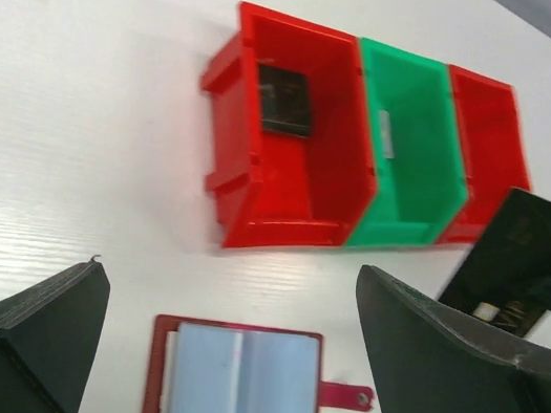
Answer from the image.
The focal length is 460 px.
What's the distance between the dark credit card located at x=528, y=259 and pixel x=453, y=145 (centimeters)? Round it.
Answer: From the dark credit card located at x=528, y=259 to pixel x=453, y=145 it is 22cm.
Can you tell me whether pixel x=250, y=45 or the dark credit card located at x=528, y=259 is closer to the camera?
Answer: When pixel x=250, y=45 and the dark credit card located at x=528, y=259 are compared by distance to the camera, the closer is the dark credit card located at x=528, y=259.
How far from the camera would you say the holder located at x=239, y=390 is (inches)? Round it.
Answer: Relative to the camera, the holder located at x=239, y=390 sits at a depth of 14in.
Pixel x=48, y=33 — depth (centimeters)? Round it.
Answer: The camera sees pixel x=48, y=33 at a depth of 33cm.
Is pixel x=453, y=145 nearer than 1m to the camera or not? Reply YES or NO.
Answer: YES
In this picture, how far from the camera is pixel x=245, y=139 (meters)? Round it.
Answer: Relative to the camera, pixel x=245, y=139 sits at a depth of 0.34m.
